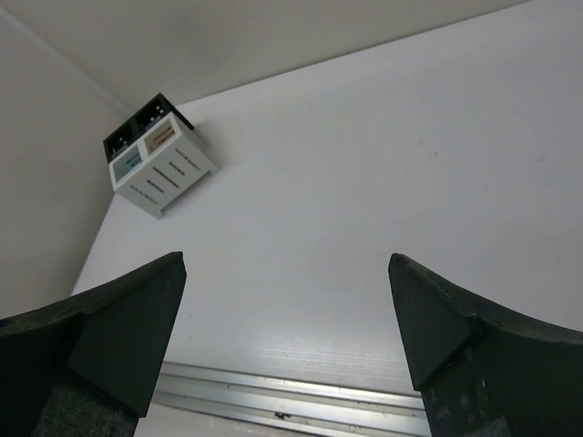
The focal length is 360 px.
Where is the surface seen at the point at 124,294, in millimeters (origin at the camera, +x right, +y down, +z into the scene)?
(-49, 22, 99)

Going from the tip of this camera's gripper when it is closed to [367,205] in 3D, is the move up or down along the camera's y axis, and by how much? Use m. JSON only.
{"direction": "up", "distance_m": 0.037}

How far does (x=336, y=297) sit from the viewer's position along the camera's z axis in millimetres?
553

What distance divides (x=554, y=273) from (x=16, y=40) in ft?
3.936

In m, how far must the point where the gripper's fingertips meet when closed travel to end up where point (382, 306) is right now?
0.404

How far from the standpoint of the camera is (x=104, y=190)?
1.016 metres

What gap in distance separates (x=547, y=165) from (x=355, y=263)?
311 mm

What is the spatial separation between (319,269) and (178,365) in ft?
0.991

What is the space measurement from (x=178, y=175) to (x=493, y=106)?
0.629 m

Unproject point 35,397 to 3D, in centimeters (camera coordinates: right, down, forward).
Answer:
(-5.0, 3.4, 6.7)

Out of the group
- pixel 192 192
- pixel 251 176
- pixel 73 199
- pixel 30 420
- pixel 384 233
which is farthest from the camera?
pixel 73 199

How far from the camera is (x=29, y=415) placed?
68 millimetres

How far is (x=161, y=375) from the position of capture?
2.072ft

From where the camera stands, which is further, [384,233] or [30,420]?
[384,233]

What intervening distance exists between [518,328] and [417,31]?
832 mm

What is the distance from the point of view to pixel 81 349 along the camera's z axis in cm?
8.0

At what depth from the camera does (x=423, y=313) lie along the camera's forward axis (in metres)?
0.109

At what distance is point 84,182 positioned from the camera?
96.6 cm

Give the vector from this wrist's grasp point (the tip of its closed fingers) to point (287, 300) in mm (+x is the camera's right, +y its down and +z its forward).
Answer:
(-14, 121, 440)

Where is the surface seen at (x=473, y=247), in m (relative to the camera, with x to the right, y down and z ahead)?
(0.244, 0.044, 0.499)

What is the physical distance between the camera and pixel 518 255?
0.469 m

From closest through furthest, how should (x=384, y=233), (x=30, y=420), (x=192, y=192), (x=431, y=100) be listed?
(x=30, y=420) < (x=384, y=233) < (x=431, y=100) < (x=192, y=192)

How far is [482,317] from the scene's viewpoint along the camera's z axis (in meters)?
0.082

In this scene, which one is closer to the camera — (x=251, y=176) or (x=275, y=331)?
(x=275, y=331)

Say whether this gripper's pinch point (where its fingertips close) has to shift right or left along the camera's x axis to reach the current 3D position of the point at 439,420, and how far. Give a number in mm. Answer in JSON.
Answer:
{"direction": "right", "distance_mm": 44}

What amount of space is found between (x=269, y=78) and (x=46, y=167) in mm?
601

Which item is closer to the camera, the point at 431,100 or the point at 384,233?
the point at 384,233
